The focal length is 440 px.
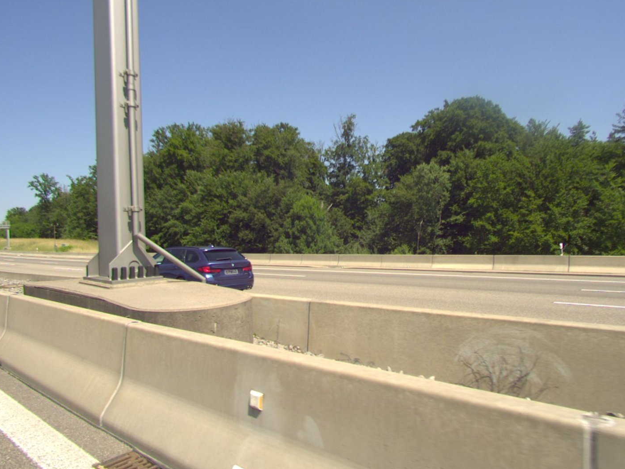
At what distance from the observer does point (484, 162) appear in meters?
53.8

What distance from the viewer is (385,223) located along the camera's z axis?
201 feet

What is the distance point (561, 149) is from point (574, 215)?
7802 mm

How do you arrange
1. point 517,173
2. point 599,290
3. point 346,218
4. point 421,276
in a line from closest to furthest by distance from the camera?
1. point 599,290
2. point 421,276
3. point 517,173
4. point 346,218

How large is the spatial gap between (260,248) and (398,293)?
206 inches

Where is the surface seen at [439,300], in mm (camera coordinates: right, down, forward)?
(3319, 1686, 11458)

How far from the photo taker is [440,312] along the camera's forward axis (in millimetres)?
9286

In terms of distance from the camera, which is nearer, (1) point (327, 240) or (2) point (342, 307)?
(2) point (342, 307)

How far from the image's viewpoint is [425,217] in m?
55.1

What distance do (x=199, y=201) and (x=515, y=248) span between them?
1803 inches

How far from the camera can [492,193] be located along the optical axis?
51.9 m

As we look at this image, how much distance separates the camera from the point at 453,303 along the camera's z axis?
11.0 meters

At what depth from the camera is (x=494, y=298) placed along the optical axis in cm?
1160

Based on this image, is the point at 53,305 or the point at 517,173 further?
the point at 517,173

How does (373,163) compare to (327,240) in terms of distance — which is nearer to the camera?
(327,240)

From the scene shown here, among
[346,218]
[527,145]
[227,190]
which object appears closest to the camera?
[527,145]

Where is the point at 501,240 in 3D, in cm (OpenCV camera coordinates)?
(2225, 73, 5156)

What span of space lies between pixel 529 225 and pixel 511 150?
23.1 metres

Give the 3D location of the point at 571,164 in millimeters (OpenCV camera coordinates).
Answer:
(28917, -7544, 48815)

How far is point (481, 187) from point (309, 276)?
58.8m

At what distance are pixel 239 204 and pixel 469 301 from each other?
57571mm

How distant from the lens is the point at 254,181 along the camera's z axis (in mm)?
73564

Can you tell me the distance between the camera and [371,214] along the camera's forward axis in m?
71.5
